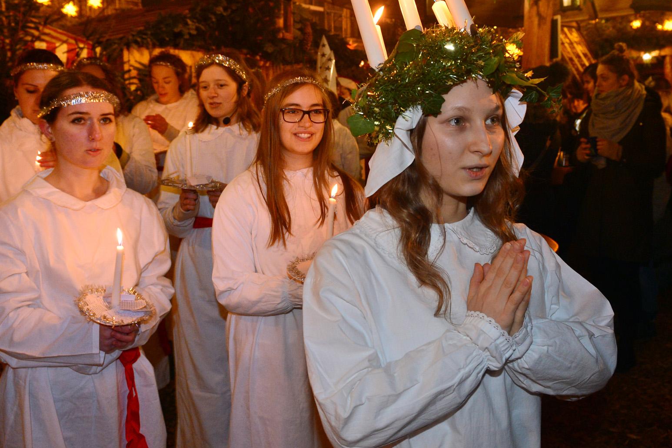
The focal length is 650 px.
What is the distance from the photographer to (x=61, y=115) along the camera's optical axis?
2.93 m

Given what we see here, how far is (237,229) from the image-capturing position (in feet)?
10.8

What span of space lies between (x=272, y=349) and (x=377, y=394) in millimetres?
1733

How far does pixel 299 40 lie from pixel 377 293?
1005 centimetres

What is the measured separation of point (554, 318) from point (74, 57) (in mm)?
7674

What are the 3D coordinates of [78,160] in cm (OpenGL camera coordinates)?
(-117, 29, -290)

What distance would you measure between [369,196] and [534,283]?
0.59m

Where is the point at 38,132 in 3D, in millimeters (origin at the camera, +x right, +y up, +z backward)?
(-2094, 642, -4457)

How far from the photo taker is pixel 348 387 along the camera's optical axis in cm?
171

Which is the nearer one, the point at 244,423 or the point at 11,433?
the point at 11,433

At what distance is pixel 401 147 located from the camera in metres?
1.93

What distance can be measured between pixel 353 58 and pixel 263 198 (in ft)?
29.9

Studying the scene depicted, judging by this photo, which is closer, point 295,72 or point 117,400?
point 117,400

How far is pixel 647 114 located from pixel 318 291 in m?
4.51

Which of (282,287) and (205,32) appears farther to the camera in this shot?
(205,32)

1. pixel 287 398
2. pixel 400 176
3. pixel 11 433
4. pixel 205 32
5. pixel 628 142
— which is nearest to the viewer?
pixel 400 176

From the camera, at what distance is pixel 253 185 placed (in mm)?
3407

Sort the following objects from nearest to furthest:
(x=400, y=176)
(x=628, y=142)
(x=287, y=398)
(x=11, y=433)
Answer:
(x=400, y=176) < (x=11, y=433) < (x=287, y=398) < (x=628, y=142)

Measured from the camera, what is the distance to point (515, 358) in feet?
5.90

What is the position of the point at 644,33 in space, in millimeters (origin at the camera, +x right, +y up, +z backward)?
(9777, 6046, -20762)

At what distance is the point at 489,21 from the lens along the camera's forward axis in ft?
32.1

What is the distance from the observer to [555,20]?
769 cm

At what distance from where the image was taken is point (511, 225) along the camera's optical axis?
7.17 feet
